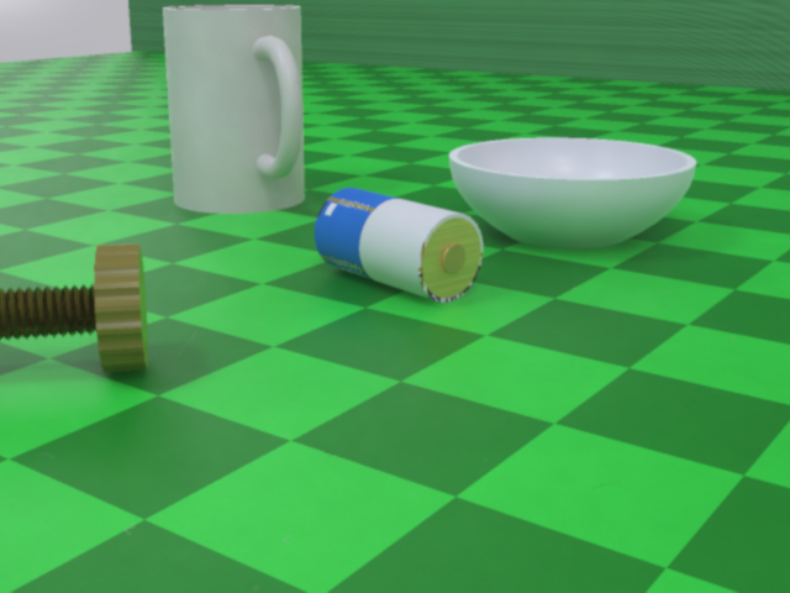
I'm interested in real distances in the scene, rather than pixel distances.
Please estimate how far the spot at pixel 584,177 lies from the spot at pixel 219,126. about 0.18 m
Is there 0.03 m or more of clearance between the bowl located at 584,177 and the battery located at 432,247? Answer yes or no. yes
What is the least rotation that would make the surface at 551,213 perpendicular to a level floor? about 31 deg
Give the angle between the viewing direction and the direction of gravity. about 72 deg
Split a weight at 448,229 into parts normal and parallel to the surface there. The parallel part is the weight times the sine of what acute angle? about 90 deg
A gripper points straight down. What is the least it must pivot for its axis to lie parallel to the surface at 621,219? about 37 deg
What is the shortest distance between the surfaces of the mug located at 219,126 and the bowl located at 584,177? about 0.07 m
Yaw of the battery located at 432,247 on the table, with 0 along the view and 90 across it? about 42 deg
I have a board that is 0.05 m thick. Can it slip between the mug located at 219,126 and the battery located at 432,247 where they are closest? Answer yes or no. yes
